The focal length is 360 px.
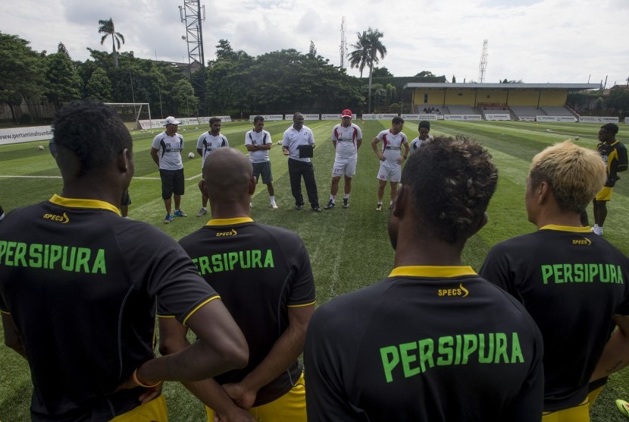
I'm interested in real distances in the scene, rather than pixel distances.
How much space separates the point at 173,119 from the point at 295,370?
7.42 m

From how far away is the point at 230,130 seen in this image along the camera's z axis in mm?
30797

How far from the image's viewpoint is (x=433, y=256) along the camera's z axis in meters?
1.19

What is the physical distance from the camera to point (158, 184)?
38.6ft

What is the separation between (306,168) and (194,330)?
751cm

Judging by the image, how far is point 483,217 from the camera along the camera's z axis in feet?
4.25

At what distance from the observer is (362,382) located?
1.07 m

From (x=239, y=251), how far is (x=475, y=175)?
1.21 metres

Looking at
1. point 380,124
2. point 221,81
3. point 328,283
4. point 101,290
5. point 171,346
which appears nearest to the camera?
point 101,290

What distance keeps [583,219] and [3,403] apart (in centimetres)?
640

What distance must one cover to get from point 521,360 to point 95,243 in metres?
1.59

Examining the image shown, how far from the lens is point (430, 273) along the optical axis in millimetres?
1165

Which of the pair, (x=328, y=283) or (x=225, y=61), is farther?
(x=225, y=61)

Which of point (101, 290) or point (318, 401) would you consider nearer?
point (318, 401)

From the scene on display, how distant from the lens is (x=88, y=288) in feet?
4.73

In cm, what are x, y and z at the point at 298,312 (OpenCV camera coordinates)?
(-9, 56, 199)

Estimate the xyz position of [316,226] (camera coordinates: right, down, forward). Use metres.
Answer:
(0.04, 0.33, 7.73)

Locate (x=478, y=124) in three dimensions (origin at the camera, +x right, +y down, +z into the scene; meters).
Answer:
(16.79, -8.88, 36.84)

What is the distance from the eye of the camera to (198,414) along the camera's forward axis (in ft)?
10.4

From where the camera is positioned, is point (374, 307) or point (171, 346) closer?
point (374, 307)

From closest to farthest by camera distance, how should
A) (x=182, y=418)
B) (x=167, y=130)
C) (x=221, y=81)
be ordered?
(x=182, y=418) → (x=167, y=130) → (x=221, y=81)

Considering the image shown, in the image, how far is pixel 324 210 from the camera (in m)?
8.88

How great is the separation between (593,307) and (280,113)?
189 feet
